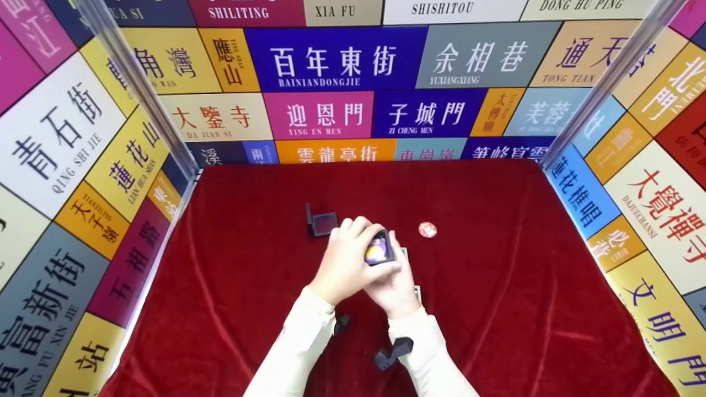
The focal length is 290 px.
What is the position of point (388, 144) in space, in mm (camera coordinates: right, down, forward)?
(137, -190, 945)

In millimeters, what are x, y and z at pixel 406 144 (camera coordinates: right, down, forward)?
(197, -190, 946)

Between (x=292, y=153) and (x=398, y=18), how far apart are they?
19.72 inches

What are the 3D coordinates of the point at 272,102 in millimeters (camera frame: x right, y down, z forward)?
(-207, -282, 817)

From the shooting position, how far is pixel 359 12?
618mm

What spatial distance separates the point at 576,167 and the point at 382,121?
2.020 ft

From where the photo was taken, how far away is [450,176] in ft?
3.05

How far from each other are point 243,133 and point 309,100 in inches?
9.45

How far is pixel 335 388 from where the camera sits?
57.9cm

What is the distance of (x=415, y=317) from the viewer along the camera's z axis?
18.93 inches

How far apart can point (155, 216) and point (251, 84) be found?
46.3 cm

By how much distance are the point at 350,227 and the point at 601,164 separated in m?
0.77

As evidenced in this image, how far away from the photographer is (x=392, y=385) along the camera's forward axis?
0.57 metres

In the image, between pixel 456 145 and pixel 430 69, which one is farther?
pixel 456 145

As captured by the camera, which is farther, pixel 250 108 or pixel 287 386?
pixel 250 108

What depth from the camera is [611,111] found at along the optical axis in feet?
2.55

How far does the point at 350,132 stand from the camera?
0.90 meters

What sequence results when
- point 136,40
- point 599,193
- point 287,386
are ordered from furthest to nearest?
point 599,193 → point 136,40 → point 287,386

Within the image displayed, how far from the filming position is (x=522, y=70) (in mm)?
752

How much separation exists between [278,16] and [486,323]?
0.81 meters

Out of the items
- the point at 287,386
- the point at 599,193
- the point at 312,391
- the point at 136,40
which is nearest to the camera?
the point at 287,386

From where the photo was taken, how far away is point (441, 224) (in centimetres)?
81.2

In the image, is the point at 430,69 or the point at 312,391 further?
the point at 430,69
